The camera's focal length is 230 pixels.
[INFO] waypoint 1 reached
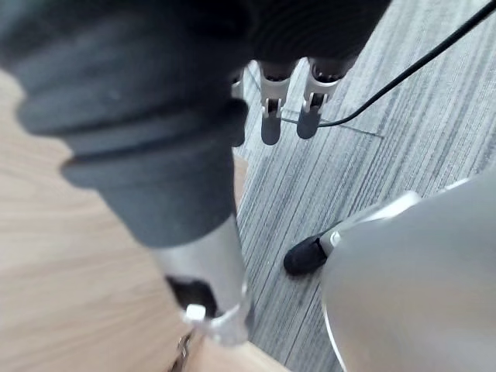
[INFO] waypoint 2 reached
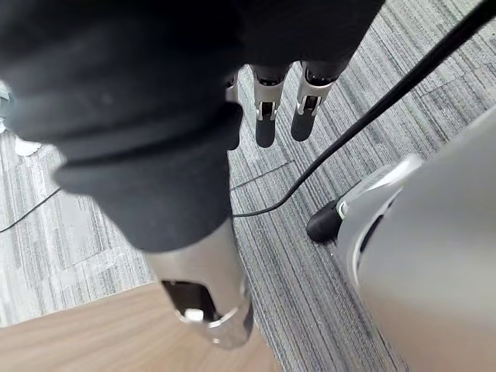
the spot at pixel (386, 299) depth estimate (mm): 126
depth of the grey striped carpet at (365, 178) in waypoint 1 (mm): 540
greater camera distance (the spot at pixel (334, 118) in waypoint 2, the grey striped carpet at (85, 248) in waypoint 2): grey striped carpet at (85, 248) in waypoint 2
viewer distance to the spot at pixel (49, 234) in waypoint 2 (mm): 808
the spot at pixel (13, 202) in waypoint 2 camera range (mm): 879
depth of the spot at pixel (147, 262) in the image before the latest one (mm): 326
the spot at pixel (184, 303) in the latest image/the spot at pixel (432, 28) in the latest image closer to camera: spot at pixel (184, 303) in the latest image
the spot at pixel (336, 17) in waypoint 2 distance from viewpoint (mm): 64
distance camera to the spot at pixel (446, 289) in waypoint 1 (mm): 84
